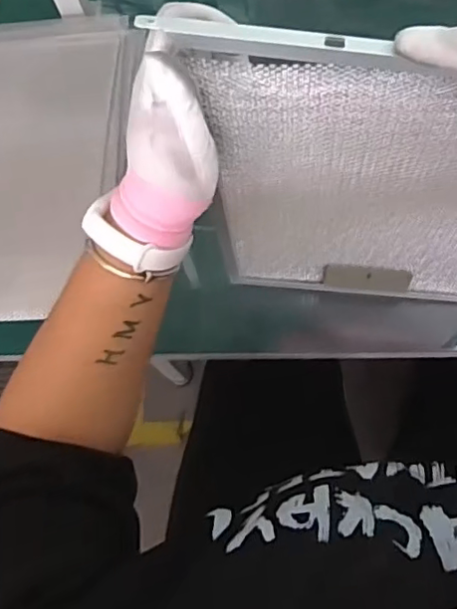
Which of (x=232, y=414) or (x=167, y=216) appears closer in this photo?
(x=167, y=216)

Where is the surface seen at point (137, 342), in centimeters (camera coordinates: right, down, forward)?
(-5.9, 2.4, 40.3)

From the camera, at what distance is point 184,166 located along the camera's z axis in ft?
1.02

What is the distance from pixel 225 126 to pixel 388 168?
11.0 centimetres

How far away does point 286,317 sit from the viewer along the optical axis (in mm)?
714

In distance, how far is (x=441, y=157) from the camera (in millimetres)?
342

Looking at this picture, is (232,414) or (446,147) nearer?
(446,147)

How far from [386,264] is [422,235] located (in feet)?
0.22

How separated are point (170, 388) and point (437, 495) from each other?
1.00 metres

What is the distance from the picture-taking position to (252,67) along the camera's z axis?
28.8 centimetres

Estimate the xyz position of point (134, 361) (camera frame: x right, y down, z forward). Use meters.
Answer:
(-0.062, 0.037, 0.409)

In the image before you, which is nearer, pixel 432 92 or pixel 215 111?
pixel 432 92

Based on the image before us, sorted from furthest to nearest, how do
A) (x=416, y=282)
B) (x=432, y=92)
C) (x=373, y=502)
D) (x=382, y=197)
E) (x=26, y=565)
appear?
1. (x=416, y=282)
2. (x=382, y=197)
3. (x=373, y=502)
4. (x=26, y=565)
5. (x=432, y=92)

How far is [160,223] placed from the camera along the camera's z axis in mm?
344

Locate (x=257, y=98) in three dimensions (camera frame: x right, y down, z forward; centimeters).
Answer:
(1.6, -11.5, 30.8)

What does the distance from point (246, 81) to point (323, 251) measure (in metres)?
0.25

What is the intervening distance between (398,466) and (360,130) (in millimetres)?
216

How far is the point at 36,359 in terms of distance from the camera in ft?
1.33

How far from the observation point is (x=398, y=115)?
0.31 meters

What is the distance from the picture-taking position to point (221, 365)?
0.76 meters

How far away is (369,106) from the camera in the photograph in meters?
0.30

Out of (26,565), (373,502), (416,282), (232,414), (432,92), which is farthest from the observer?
(232,414)

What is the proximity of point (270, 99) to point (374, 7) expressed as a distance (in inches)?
21.94
